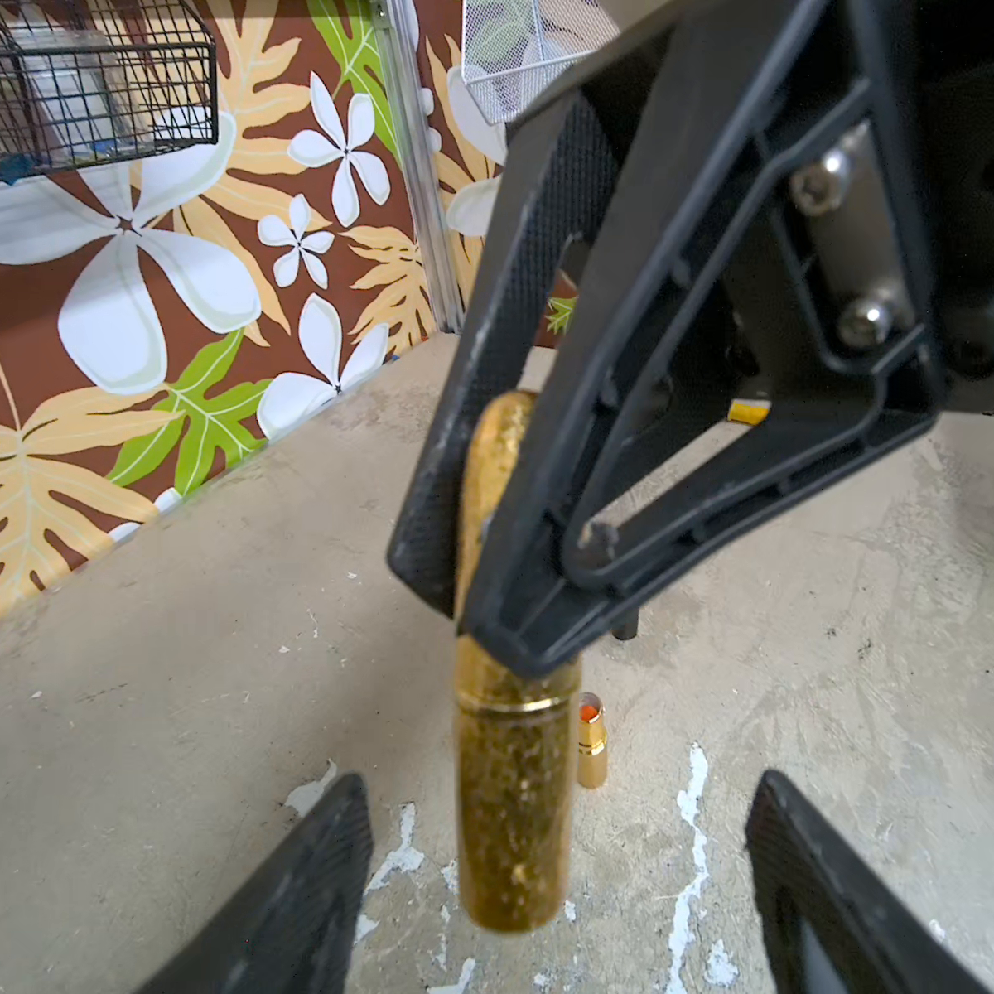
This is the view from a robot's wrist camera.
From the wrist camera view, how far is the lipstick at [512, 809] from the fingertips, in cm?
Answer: 2.1
